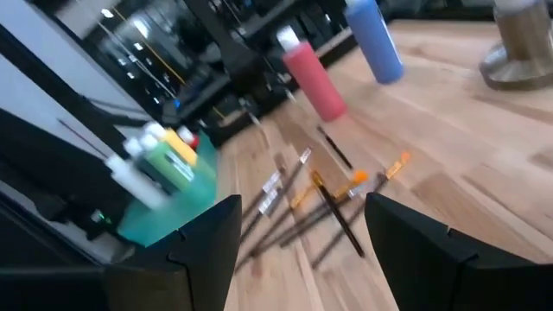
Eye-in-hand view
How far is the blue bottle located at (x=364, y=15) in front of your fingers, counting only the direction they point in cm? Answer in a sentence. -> For the fingertips to be even with the blue bottle, the arm must advance 36.8 centimetres.
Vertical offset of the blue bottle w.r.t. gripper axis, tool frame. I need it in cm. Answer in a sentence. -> In the wrist camera image, the vertical offset of the blue bottle from the gripper's pointing line is 10.5 centimetres up.
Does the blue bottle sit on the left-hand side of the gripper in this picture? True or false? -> False
